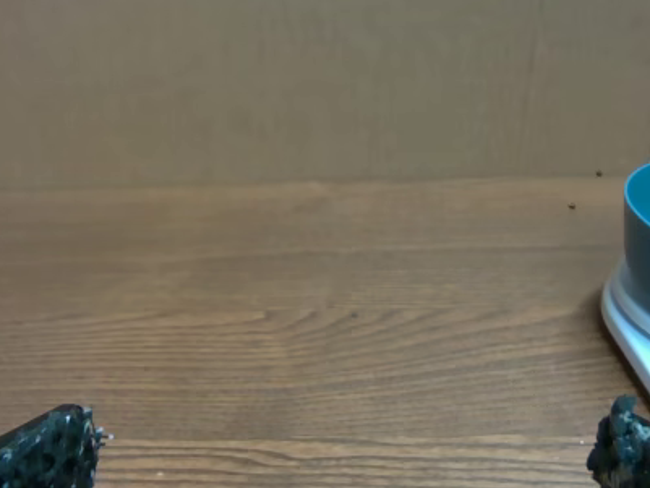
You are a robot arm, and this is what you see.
What's the spatial distance between pixel 196,138 and pixel 299,360 (meters)?
0.352 m

how far is pixel 456,107 from pixel 33,331 in real life
Give it in meters.
0.453 m

is pixel 456,107 further away than 0.7 m from cam
no

is pixel 33,331 behind pixel 299,360 depth-wise
yes

